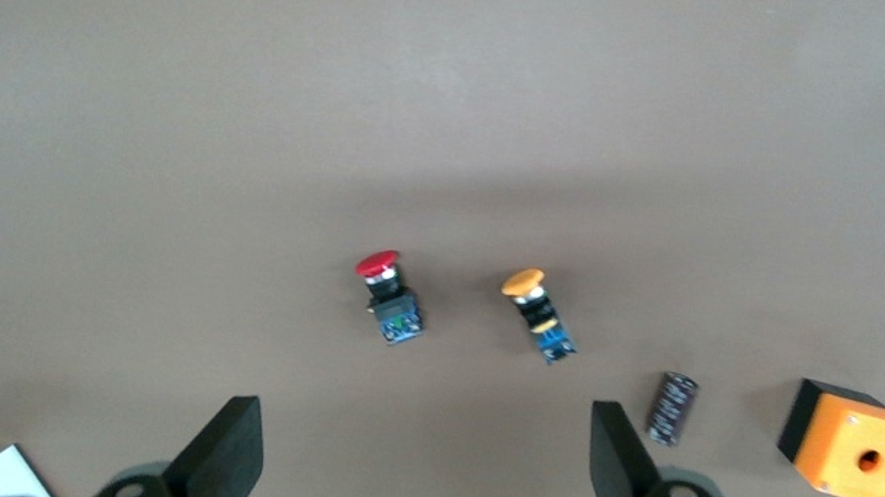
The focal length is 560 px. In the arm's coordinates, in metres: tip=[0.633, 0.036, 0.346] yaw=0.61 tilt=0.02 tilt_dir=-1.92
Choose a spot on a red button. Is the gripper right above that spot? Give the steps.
Red button: at (385, 294)
Spot straight below the gripper: (459, 227)
Offset right in the picture ≈ -0.065 m
Offset up in the picture ≈ -0.055 m
Picture right, in the arm's axes = (cos(yaw), sin(yaw)) = (cos(0.61), sin(0.61)) = (0.820, 0.573)
Picture up, in the arm's axes = (-sin(yaw), cos(yaw)) = (-0.573, 0.820)
Move = offset right × picture right + offset up × picture up = -0.065 × (0.820, 0.573) + (-0.055) × (-0.573, 0.820) = (-0.022, -0.082) m
Target = tip + move = (0.633, 0.036) + (-0.022, -0.082) = (0.611, -0.046) m
Length of the move = √((-0.022)² + (-0.082)²) = 0.085 m
Lined up (within 0.02 m)? 0.085 ≥ 0.02, so no
